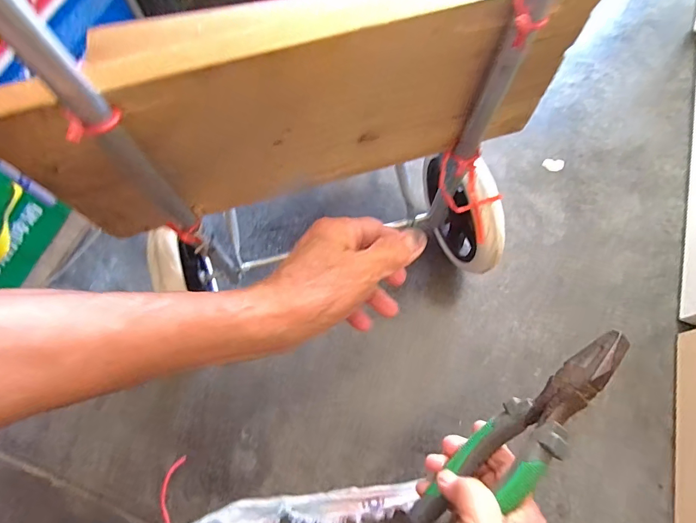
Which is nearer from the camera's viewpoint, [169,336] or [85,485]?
[169,336]

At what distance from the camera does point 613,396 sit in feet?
1.468

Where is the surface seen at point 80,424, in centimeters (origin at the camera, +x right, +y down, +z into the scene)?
(-29.3, 17.8, 43.2)

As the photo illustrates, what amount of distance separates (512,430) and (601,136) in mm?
474

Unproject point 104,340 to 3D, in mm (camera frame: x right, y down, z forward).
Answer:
(-110, 35, 177)

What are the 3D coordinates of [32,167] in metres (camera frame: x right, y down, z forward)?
(-0.177, -0.053, 0.219)

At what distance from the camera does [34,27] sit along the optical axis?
0.481 ft

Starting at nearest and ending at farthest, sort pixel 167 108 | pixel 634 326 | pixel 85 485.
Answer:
pixel 167 108 → pixel 85 485 → pixel 634 326

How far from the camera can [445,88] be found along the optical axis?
0.269m

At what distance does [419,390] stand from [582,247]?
0.278 m

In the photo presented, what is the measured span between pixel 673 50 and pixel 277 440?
0.820 metres

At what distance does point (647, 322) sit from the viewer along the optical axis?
0.476m

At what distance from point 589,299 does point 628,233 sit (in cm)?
10.7

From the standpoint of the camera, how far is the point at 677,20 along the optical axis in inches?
26.30

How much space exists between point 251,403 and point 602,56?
2.371ft

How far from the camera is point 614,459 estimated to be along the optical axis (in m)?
0.426

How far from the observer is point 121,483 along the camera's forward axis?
0.409m

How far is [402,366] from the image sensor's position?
456 millimetres

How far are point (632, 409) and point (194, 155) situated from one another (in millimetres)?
500

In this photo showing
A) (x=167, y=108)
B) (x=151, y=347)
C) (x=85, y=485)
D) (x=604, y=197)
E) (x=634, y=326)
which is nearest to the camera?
(x=151, y=347)

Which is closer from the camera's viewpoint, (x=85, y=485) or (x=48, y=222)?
(x=85, y=485)

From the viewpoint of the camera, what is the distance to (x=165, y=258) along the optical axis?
346mm
